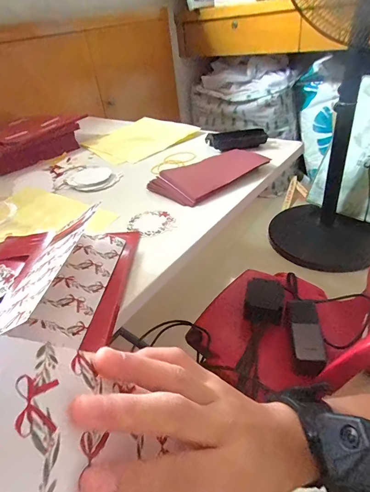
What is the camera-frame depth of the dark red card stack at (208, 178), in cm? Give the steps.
Edge pixels: (152, 192), (269, 158)
Actual size parallel to the image plane ≈ 20.9 cm
Apparent size = √((269 - 152)² + (192 - 158)²) = 122 px
Focal length ≈ 320 px
Distance from the camera = focal length × actual size / apparent size = 320 × 20.9 / 122 = 54.8 cm
